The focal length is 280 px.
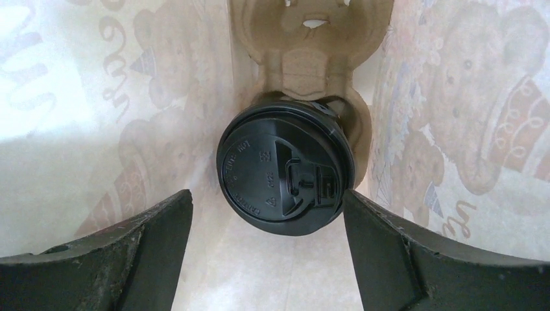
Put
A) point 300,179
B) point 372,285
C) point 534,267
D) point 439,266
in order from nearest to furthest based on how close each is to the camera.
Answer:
point 534,267, point 439,266, point 372,285, point 300,179

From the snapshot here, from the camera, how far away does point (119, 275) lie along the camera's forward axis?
7.7cm

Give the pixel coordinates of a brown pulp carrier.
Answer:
[313, 45]

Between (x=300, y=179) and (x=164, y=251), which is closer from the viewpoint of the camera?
(x=164, y=251)

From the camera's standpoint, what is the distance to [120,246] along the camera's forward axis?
0.259 feet

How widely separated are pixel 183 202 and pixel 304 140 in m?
0.082

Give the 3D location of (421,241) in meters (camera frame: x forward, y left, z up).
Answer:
(0.081, -0.042, -0.024)

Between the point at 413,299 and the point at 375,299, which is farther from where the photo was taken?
the point at 375,299

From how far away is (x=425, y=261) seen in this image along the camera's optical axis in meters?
0.071

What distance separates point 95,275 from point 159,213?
0.041 m

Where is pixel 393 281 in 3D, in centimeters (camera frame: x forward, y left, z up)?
(8.9, -3.8, -4.0)

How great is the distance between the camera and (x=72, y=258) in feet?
0.203

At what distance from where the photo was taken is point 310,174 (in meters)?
0.180

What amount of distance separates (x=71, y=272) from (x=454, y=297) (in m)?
0.082

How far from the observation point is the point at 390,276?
9.0 cm

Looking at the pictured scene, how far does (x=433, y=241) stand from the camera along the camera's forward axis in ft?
0.268

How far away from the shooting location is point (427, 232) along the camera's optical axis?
0.092 m

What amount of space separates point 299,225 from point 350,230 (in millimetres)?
55
